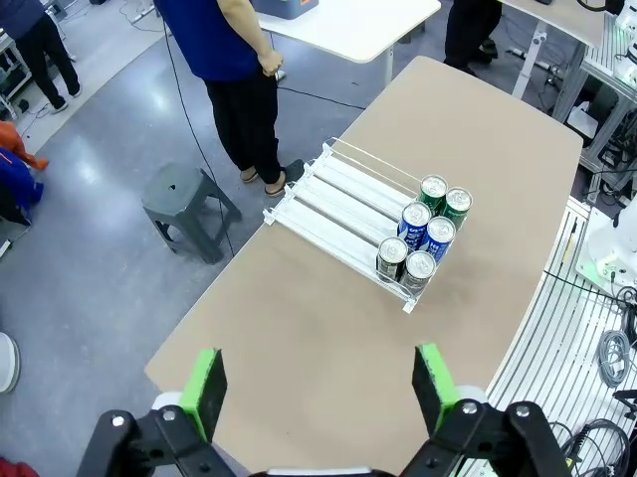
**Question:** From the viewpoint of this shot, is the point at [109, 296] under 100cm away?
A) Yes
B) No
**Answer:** B

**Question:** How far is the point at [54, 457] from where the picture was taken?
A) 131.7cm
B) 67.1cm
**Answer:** A

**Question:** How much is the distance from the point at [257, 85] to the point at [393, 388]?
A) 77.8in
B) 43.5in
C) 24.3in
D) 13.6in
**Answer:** B

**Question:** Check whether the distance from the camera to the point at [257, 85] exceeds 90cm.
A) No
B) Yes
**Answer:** B

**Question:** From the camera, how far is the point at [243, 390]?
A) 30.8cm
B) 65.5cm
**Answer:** B

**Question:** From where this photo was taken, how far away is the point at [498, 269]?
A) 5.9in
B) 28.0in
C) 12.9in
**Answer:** B

